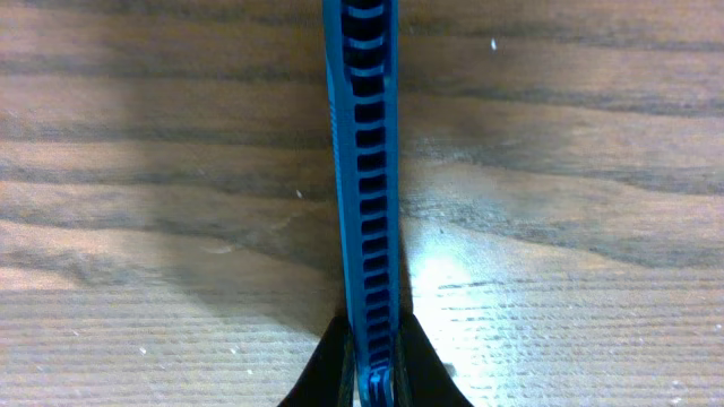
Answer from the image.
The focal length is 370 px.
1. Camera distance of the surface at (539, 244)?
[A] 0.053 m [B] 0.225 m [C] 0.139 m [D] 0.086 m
[D]
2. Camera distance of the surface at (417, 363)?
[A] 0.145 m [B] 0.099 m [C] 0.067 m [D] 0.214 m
[C]
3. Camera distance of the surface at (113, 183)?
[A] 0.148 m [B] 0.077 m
[B]
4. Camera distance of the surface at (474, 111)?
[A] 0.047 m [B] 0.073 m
[B]
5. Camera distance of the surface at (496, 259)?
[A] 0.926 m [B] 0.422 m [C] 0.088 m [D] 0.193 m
[C]
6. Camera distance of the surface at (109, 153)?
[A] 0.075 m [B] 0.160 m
[A]
